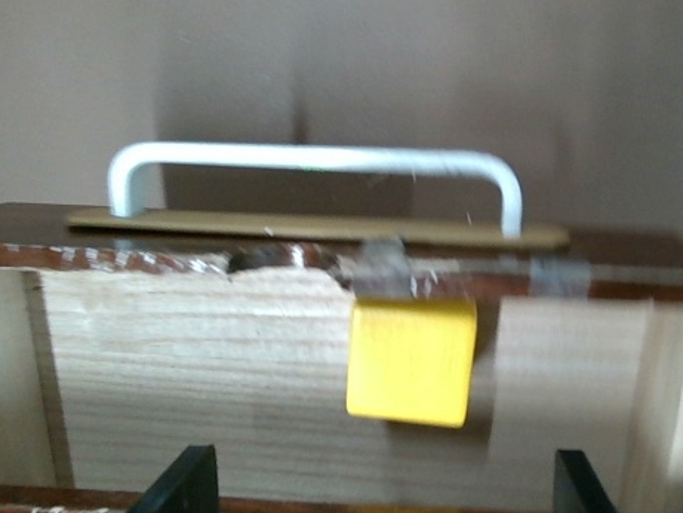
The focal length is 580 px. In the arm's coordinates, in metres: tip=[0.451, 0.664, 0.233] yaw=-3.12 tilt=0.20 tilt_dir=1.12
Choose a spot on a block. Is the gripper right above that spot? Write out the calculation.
Block: pixel (412, 361)
Spot straight below the gripper: (415, 356)
Offset right in the image ≈ -0.001 m
Offset up in the image ≈ -0.002 m
Image right, in the arm's axes = (cos(yaw), sin(yaw)) = (cos(-3.12), sin(-3.12)) = (-1.000, -0.022)
Image up, in the arm's axes = (-sin(yaw), cos(yaw)) = (0.022, -1.000)
Move = offset right * image right + offset up * image up = -0.001 * (-1.000, -0.022) + (-0.002) * (0.022, -1.000) = (0.001, 0.002) m
New position = tip + move = (0.451, 0.664) + (0.001, 0.002) = (0.452, 0.666) m
Distance to move = sqrt(0.001^2 + 0.002^2) = 0.002 m
Lined up (within 0.02 m)? 0.002 < 0.02, so yes
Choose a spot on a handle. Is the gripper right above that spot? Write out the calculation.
Handle: pixel (314, 162)
Spot straight below the gripper: (415, 356)
Offset right in the image ≈ -0.038 m
Offset up in the image ≈ 0.075 m
Image right, in the arm's axes = (cos(yaw), sin(yaw)) = (cos(-3.12), sin(-3.12)) = (-1.000, -0.022)
Image up, in the arm's axes = (-sin(yaw), cos(yaw)) = (0.022, -1.000)
Move = offset right * image right + offset up * image up = -0.038 * (-1.000, -0.022) + 0.075 * (0.022, -1.000) = (0.040, -0.074) m
New position = tip + move = (0.451, 0.664) + (0.040, -0.074) = (0.491, 0.590) m
Distance to move = sqrt(0.040^2 + (-0.074)^2) = 0.084 m
Lined up (within 0.02 m)? 0.084 >= 0.02, so no
